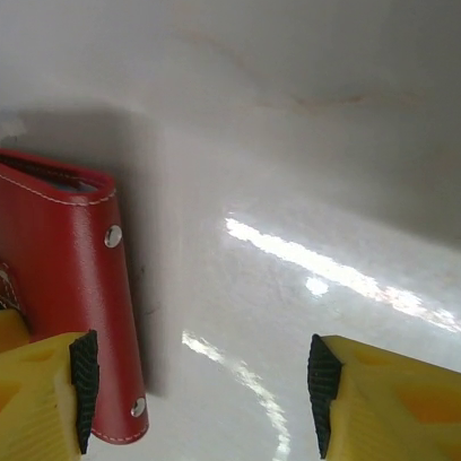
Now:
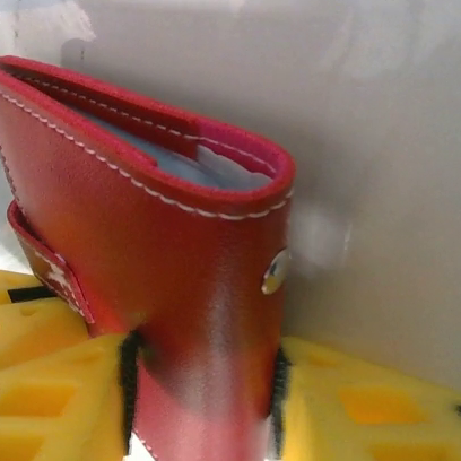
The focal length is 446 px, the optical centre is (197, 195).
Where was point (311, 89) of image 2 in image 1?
[129, 141]
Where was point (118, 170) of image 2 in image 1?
[37, 191]
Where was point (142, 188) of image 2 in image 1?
[50, 196]
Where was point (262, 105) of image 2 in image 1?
[111, 153]
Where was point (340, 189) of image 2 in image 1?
[153, 188]
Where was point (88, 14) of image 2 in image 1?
[18, 119]
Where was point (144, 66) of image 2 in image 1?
[51, 143]
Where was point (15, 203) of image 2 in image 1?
out of view
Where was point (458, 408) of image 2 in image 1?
on the gripper
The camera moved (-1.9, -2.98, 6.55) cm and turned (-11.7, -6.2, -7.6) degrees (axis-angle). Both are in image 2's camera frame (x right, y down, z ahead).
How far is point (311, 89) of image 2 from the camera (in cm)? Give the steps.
In image 1: (129, 141)
Lens distortion: small
Corrected for the turn = (129, 141) rotated by (11.7, 6.2, 7.6) degrees = (190, 40)
Disparity in x = 190 - 311 = -121 px
Pixels from centre = 190 - 197 = -7 px
Depth = (focal length × move right - pixels from centre × move ahead) / disparity = (446 × (-1.9) - (-7) × 6.55) / (-121) = (-847.4 - (-45.85)) / (-121) = -801.55 / (-121) = 6.6 cm
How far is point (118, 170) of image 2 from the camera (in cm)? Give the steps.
In image 1: (37, 191)
Lens distortion: small
Corrected for the turn = (37, 191) rotated by (11.7, 6.2, 7.6) degrees = (94, 82)
Disparity in y = 82 - 170 = -88 px
Pixels from centre = 82 - 195 = -113 px
Depth = (focal length × move down - pixels from centre × move ahead) / disparity = (446 × (-2.98) - (-113) × 6.55) / (-88) = (-1329.08 - (-740.15)) / (-88) = -588.93 / (-88) = 6.7 cm
